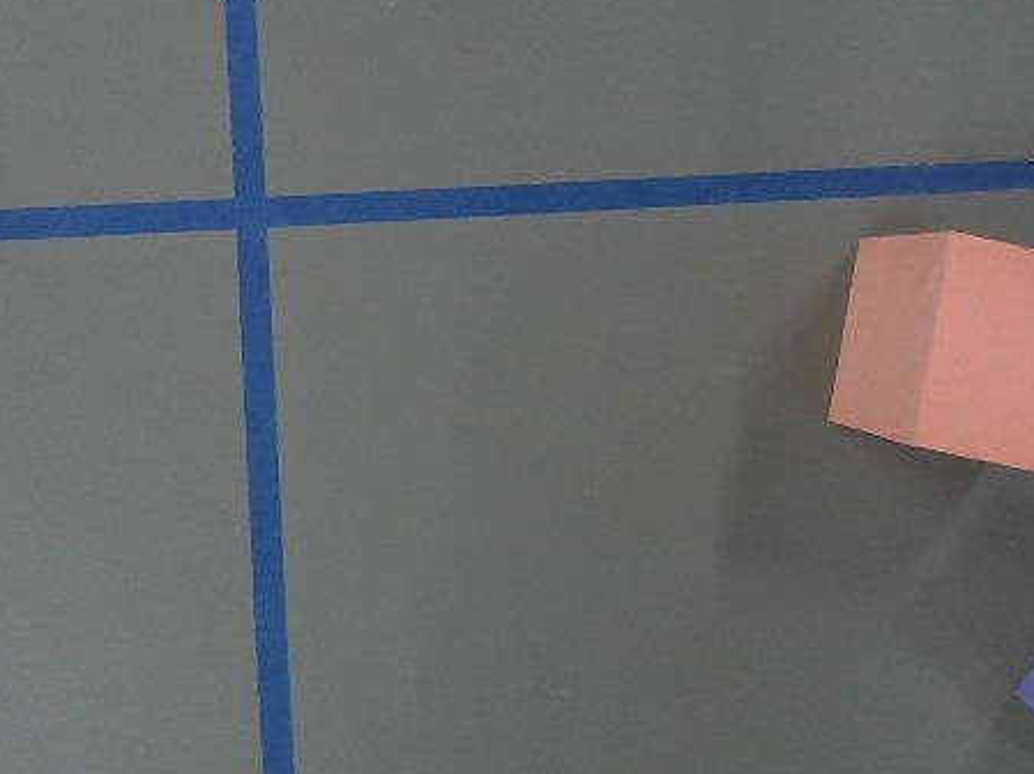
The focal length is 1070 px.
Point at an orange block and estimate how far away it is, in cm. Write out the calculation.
Position in the image: (989, 351)
Opposite edges: (967, 454), (1011, 245)
Apparent size = √((1011 - 967)² + (454 - 245)²) = 214 px
Real size ≈ 6.0 cm
Depth = focal length × real size / apparent size = 1070 × 6.0 / 214 = 30.0 cm
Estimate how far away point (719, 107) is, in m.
0.358
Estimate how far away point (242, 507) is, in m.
0.344
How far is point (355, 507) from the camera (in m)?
0.346
